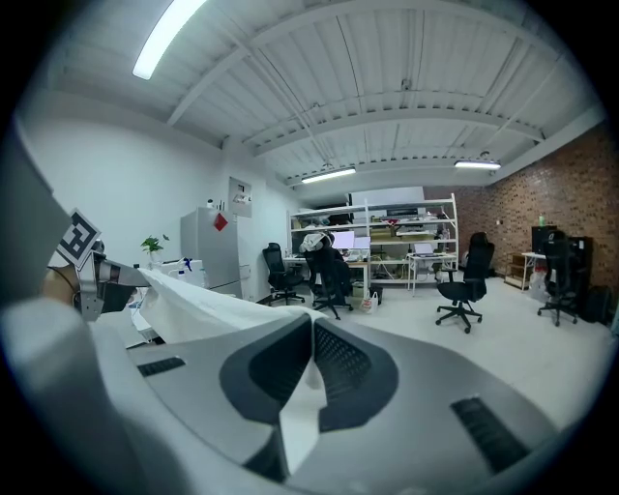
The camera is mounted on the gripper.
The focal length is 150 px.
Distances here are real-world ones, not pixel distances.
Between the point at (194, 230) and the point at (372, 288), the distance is 2.5 metres.
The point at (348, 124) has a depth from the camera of 1.6 metres.
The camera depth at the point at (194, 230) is 1.2 metres.
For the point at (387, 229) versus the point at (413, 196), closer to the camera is the point at (387, 229).
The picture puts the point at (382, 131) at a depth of 1.9 metres.
